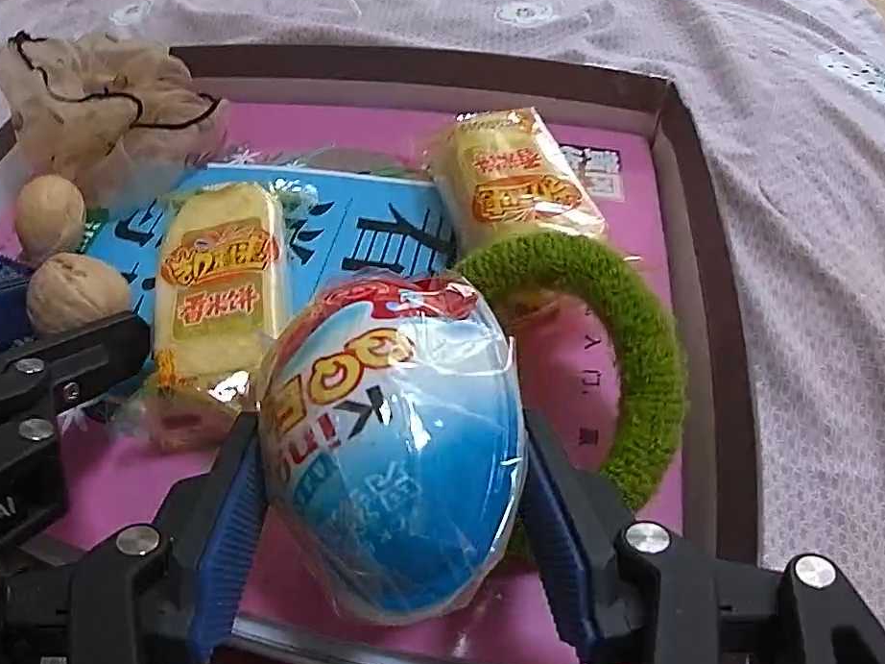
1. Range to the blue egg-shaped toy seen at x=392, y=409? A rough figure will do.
roughly 9 cm
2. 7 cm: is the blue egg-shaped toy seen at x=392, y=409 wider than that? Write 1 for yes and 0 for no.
0
